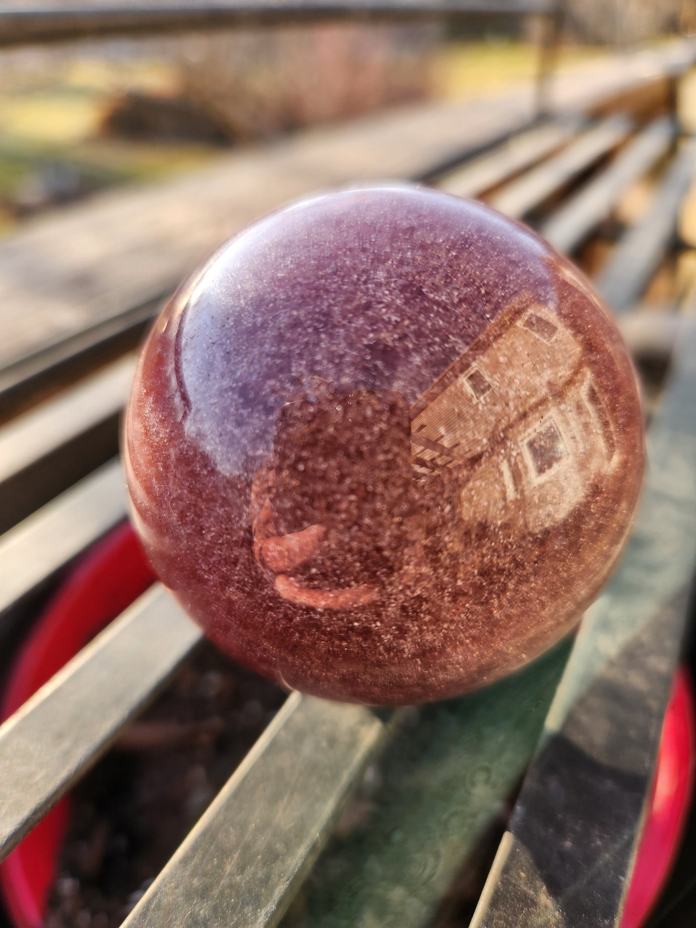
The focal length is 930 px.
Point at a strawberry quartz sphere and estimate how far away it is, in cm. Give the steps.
Pixel: (384, 445)
Opposite edges: (172, 590), (596, 297)
Size in pixels = √((596 - 172)² + (590 - 297)²) = 515 px
Physical size ≈ 6.4 cm
Depth = focal length × physical size / size in pixels = 930 × 6.4 / 515 = 11.6 cm
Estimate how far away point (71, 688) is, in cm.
13.7
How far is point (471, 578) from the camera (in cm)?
11.5
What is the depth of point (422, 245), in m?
0.12
